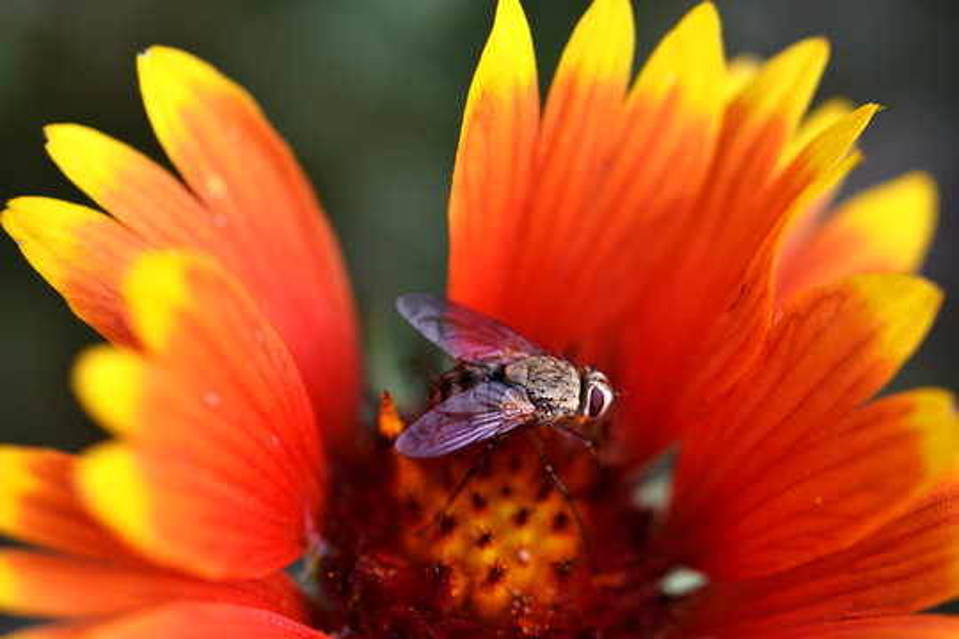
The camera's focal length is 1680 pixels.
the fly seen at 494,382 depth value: 2.7 in
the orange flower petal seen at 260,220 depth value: 2.7 in
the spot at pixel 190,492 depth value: 2.1 in
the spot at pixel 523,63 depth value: 2.5 in
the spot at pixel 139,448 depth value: 2.0 in
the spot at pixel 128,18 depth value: 3.6 in
